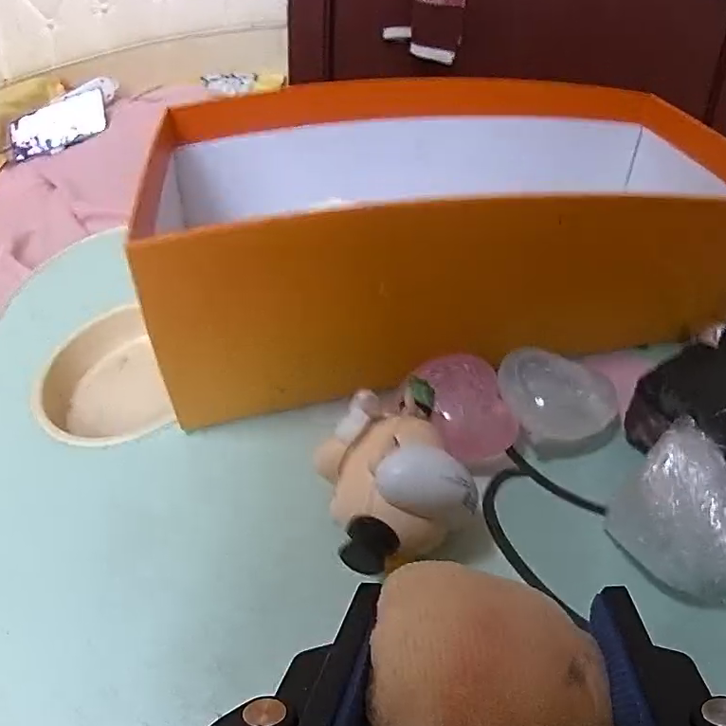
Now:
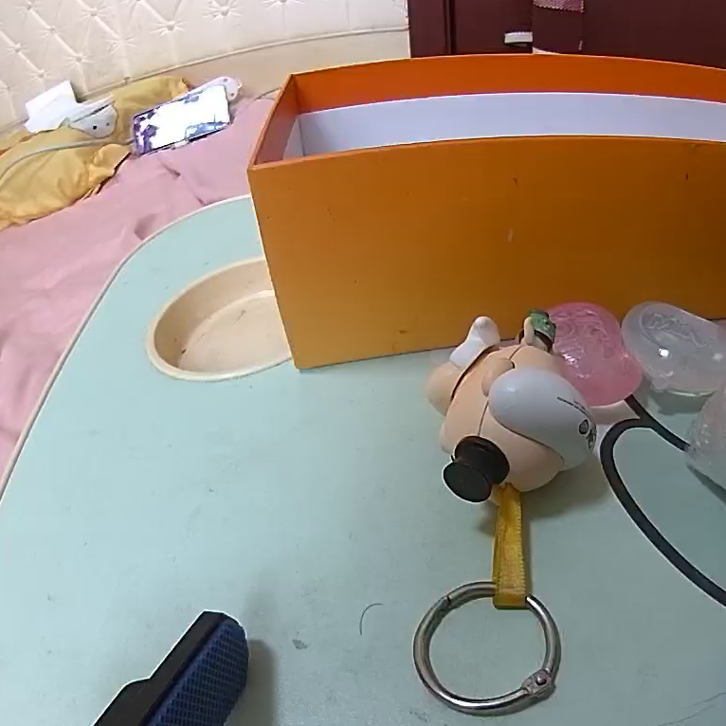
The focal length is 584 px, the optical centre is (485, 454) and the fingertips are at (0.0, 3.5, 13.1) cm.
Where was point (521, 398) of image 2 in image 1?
[407, 479]
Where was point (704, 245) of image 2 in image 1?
[575, 289]
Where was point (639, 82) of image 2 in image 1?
[515, 105]
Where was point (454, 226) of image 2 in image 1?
[320, 291]
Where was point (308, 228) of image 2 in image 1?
[186, 303]
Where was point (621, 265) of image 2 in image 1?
[493, 308]
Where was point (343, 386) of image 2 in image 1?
[228, 448]
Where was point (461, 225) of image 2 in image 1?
[326, 288]
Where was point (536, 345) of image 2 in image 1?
[418, 416]
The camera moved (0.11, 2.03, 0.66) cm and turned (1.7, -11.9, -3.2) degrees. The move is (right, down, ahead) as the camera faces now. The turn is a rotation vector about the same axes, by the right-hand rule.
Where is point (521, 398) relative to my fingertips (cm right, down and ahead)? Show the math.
In image 1: (407, 479)
Lens distortion: small
Without the rotation = (407, 479) rotated by (-1.7, 11.9, 3.2) degrees = (527, 495)
Disparity in y = 495 - 398 = 97 px
Pixels from centre = 495 - 454 = 41 px
Depth = (focal length * move down - pixels from centre * move ahead) / disparity = (584 * 2.03 - 41 * 0.66) / 97 = (1185.52 - 27.06) / 97 = 1158.46 / 97 = 11.9 cm
Right of the camera = (x - centre x) * depth / focal length = (521 - 485) * 11.9 / 584 = 0.7 cm
Down from the camera = (y - centre y) * depth / focal length = (398 - 454) * 11.9 / 584 = -1.1 cm
Offset = (right, down, depth) - fingertips = (0.7, -1.1, 11.9) - (0.0, 3.5, 13.1) = (0.7, -4.6, -1.2) cm
Would closing now pinch that exact spot? no
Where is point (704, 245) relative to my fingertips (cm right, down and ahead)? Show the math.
In image 1: (575, 289)
Lens distortion: too large to triangulate
Estimated depth ≈ 16.3 cm
Right of the camera ≈ 6.8 cm
Down from the camera ≈ -6.4 cm
Offset = (right, down, depth) - fingertips = (6.8, -6.4, 16.3) - (0.0, 3.5, 13.1) = (6.8, -9.9, 3.2) cm
Would closing now pinch that exact spot? no
